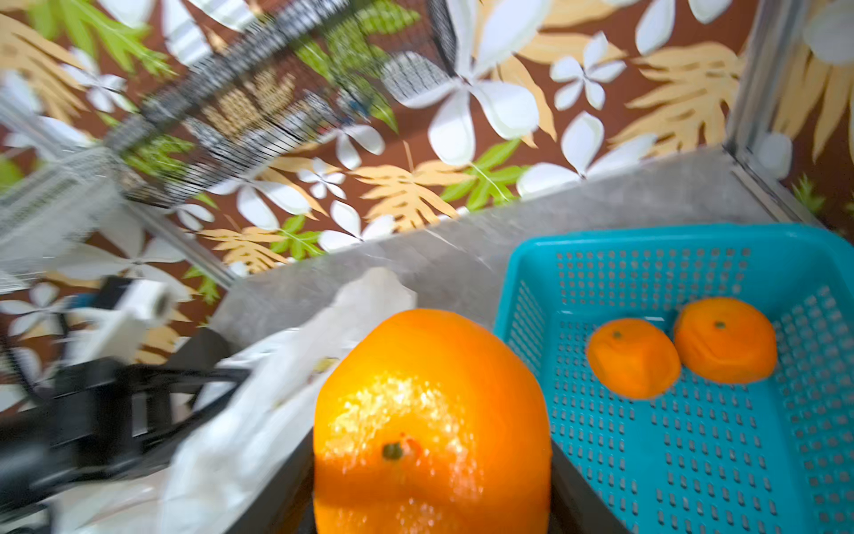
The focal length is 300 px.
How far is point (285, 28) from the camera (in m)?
0.41
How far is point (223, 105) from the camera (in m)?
0.53
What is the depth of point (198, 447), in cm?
21.7
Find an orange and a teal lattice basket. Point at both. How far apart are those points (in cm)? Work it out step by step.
Orange: pixel (434, 438), depth ≈ 6.5 cm
Teal lattice basket: pixel (713, 459), depth ≈ 26.4 cm
Offset in the image plane ≈ 28.2 cm
Depth offset = 26.4 - 6.5 = 19.9 cm
Total distance = sqrt(offset in the image plane^2 + depth offset^2) = sqrt(28.2^2 + 19.9^2) = 34.5 cm
